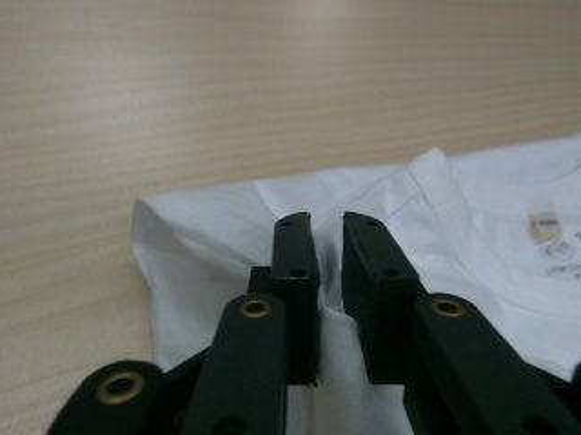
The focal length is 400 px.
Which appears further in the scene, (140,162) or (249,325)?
(140,162)

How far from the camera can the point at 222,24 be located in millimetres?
262

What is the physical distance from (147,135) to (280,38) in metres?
0.129

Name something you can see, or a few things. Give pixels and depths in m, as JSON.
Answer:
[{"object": "white T-shirt", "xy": [545, 171], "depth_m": 0.218}]

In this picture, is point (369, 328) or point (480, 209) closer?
point (369, 328)

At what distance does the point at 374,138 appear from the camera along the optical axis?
0.214 metres

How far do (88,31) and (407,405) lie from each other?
0.832ft

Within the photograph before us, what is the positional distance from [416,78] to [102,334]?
240mm

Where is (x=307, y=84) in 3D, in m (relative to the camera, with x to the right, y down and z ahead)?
(0.010, -0.080, 0.235)

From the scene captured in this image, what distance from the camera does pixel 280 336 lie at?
64 millimetres

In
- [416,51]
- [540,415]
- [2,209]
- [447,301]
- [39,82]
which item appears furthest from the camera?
[416,51]

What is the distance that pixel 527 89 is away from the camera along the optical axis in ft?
0.931

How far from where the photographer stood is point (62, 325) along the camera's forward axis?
0.125 meters

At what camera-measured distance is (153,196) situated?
148mm

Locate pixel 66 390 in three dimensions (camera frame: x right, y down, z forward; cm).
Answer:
(-6.5, 5.0, 11.3)

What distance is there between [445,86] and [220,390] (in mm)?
265

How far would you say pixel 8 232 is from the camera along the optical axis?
14.1cm

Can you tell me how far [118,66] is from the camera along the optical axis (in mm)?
213
